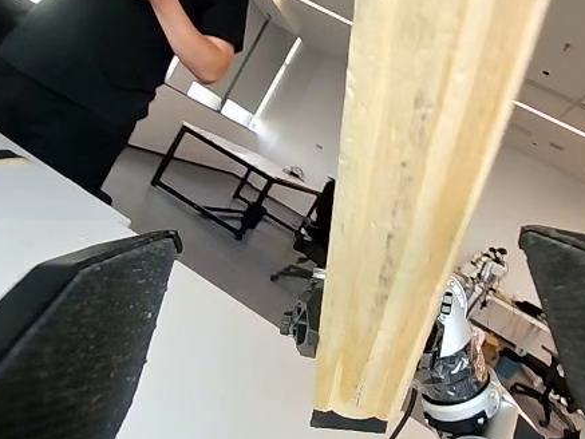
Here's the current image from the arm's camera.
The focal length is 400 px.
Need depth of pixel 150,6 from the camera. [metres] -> 1.055 metres from the camera.
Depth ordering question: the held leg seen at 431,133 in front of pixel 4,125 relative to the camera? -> Yes
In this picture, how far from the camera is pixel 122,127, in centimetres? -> 111.9 centimetres or so.
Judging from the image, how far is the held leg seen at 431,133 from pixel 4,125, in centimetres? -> Close to 122.0 centimetres.
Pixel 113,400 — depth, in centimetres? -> That's 7.7 centimetres.
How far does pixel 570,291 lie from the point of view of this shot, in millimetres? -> It's 73 millimetres away.
